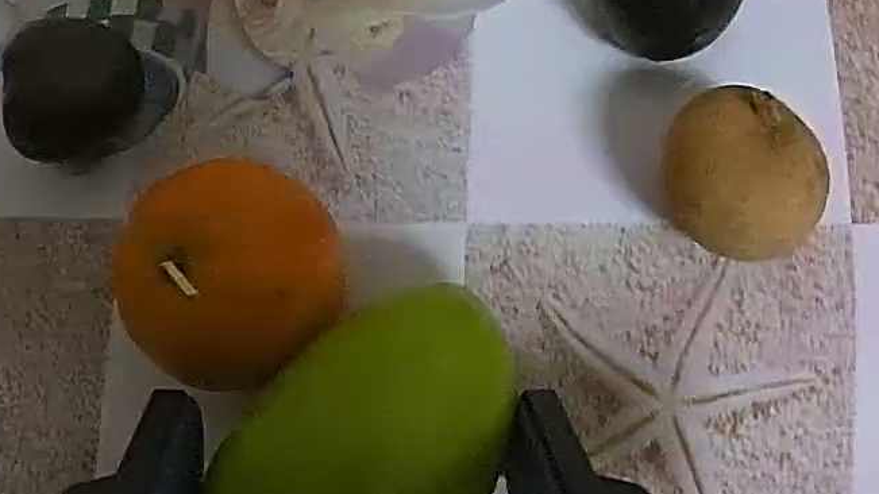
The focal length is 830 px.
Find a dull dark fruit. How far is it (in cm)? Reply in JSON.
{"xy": [73, 95], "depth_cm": 14.5}
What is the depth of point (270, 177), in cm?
12.6
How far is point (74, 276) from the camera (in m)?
0.16
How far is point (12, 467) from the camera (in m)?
0.15
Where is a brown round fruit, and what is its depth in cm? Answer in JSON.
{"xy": [746, 172], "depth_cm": 10.6}
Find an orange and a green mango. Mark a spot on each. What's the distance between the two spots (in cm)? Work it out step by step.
Orange: at (231, 270), depth: about 11.8 cm
Green mango: at (365, 459), depth: about 10.1 cm
Offset in the image plane: about 2.9 cm
Depth offset = 11.8 - 10.1 = 1.7 cm
Total distance = sqrt(offset in the image plane^2 + depth offset^2) = sqrt(2.9^2 + 1.7^2) = 3.4 cm
